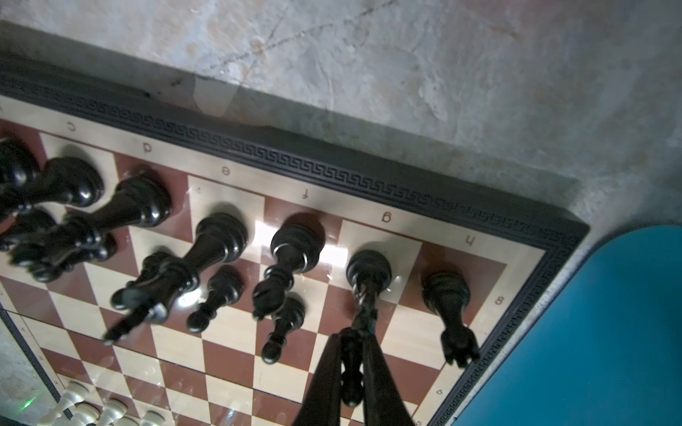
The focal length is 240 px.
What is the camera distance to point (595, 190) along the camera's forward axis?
8.9cm

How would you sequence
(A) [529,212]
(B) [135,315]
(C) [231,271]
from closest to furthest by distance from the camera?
(B) [135,315] → (A) [529,212] → (C) [231,271]

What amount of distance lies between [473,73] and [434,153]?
2.7cm

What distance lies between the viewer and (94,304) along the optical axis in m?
0.135

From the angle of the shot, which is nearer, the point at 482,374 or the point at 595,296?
the point at 595,296

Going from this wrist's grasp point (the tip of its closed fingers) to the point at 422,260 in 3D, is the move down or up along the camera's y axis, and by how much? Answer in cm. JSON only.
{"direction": "up", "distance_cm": 3.2}

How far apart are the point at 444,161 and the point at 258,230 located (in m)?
0.078

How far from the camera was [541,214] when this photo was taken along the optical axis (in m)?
0.083

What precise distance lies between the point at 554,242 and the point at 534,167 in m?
0.026

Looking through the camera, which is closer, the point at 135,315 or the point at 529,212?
the point at 135,315

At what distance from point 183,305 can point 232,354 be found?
0.124 feet

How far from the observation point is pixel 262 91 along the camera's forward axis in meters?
0.091

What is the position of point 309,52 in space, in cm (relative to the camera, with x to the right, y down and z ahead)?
(-1.4, -5.2, 8.4)

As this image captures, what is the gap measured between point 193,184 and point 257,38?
0.056 meters

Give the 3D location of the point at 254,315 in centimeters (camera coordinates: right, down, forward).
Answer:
(-2.7, 2.8, 6.8)

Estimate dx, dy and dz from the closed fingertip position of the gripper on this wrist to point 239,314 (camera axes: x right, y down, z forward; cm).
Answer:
(-5.5, -0.1, 2.6)

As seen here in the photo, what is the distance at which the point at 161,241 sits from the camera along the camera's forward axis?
108 mm

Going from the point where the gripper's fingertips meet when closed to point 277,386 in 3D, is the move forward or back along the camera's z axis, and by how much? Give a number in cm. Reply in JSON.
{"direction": "forward", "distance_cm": 4.8}

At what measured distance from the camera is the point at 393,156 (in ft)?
0.311

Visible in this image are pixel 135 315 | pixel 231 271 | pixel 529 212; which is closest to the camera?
pixel 135 315

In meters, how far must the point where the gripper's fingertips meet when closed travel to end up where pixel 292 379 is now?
0.067

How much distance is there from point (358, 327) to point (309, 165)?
54mm

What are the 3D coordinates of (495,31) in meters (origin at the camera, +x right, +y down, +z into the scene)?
(0.045, -0.052, 0.075)

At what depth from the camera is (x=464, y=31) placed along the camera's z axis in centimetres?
7.6

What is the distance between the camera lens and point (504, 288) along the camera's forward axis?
0.093m

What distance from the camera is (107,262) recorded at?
0.119 m

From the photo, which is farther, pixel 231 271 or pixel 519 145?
pixel 231 271
